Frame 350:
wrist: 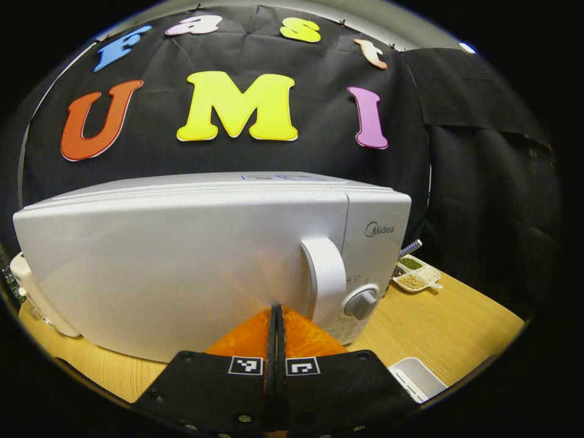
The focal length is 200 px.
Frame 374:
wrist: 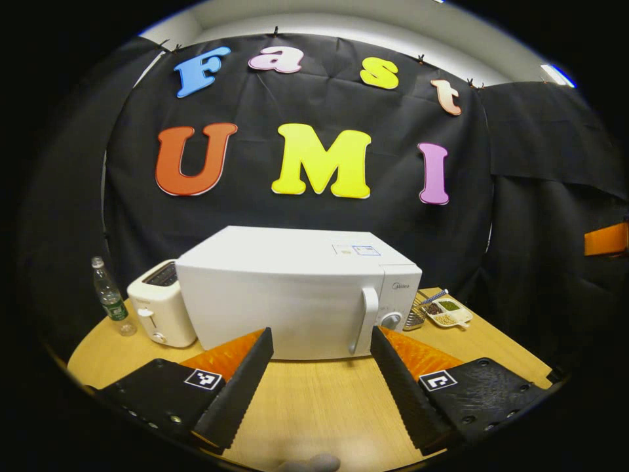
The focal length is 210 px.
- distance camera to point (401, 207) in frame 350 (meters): 0.14
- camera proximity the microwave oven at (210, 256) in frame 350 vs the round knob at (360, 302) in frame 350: microwave oven
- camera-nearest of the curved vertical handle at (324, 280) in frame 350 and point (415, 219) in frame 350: curved vertical handle at (324, 280) in frame 350
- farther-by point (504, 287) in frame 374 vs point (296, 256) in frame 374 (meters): 0.30
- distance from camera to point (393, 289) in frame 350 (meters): 0.35
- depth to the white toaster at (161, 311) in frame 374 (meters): 0.28
